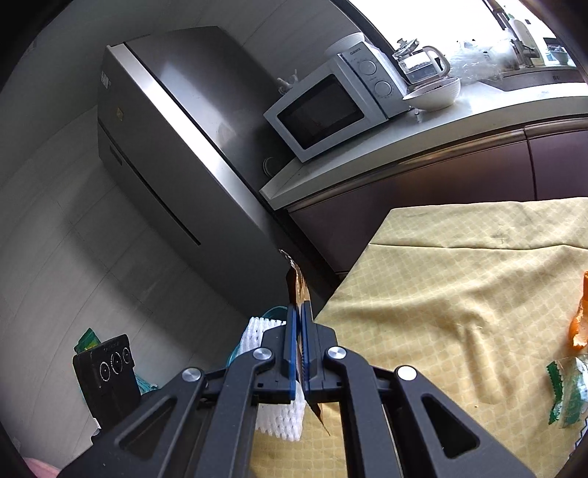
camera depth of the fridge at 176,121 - 54.1 centimetres
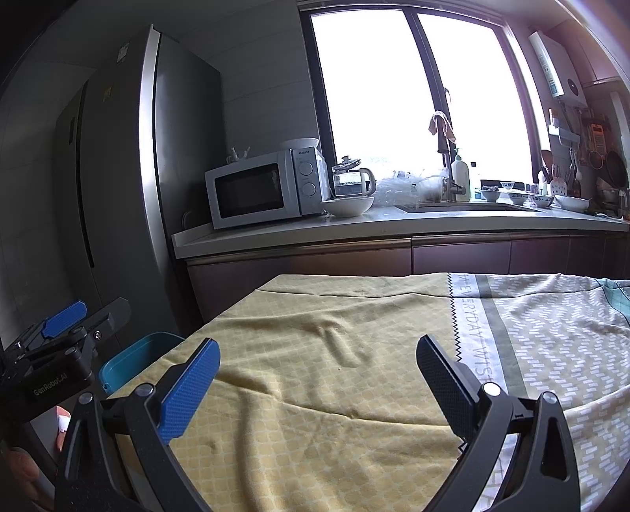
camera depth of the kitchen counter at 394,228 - 61.1 centimetres
